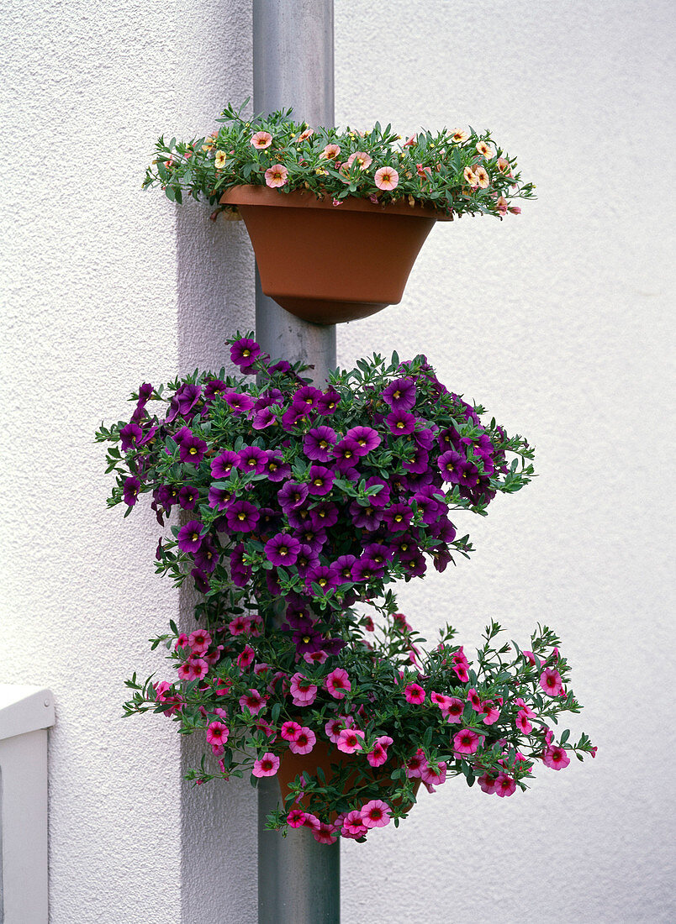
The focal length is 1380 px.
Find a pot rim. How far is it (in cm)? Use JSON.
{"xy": [323, 203], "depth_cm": 144.6}
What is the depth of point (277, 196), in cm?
145.2
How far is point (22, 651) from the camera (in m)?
1.68
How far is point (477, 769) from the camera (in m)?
1.45
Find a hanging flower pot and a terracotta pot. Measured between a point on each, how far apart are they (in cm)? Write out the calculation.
Hanging flower pot: pixel (338, 200), depth ≈ 142.2 cm
Terracotta pot: pixel (331, 250), depth ≈ 147.9 cm
Offset in the image plane ≈ 4.4 cm
Depth offset = 147.9 − 142.2 = 5.7 cm
Straight-line distance = √(offset in the image plane² + depth offset²) = √(4.4² + 5.7²) = 7.2 cm
